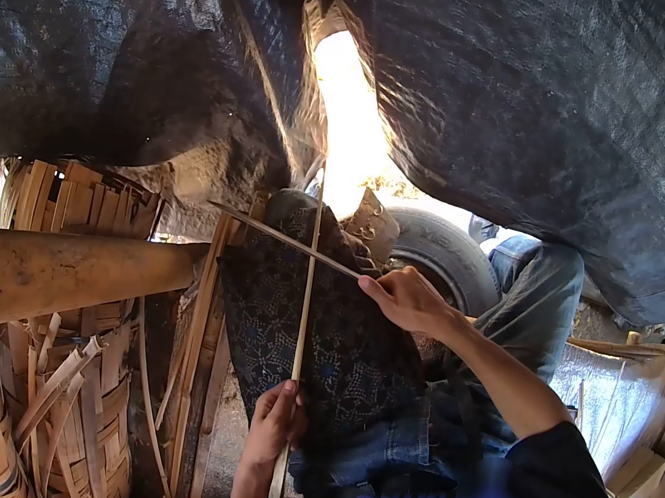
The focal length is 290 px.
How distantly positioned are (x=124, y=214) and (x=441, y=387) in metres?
0.54

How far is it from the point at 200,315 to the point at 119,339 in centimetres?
15.9

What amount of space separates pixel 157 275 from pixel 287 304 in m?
0.18

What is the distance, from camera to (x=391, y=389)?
345mm

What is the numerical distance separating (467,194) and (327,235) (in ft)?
0.85

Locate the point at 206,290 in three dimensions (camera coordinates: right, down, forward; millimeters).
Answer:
(-219, 73, 478)

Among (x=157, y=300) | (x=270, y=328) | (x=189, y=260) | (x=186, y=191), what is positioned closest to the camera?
(x=270, y=328)

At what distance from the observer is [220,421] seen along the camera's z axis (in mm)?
483

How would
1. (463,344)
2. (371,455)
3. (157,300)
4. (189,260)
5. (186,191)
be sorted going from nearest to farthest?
(371,455), (463,344), (189,260), (157,300), (186,191)

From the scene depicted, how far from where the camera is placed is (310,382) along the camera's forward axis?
1.120 ft

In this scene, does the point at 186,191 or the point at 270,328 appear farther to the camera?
the point at 186,191

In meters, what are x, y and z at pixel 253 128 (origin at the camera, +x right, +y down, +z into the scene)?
(-0.114, -0.177, 0.394)

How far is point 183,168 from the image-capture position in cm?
60.3

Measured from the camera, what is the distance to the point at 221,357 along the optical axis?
0.49m

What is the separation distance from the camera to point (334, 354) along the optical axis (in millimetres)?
349

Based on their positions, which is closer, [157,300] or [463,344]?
[463,344]

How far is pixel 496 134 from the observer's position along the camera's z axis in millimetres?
293

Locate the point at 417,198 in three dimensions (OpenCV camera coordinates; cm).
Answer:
(30.5, -18.0, 101.3)

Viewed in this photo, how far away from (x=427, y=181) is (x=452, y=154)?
123 mm

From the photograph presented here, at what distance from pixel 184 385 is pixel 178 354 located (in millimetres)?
64

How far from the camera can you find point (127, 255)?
28.4cm

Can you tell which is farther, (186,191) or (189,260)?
(186,191)

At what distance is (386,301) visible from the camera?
37.5 centimetres
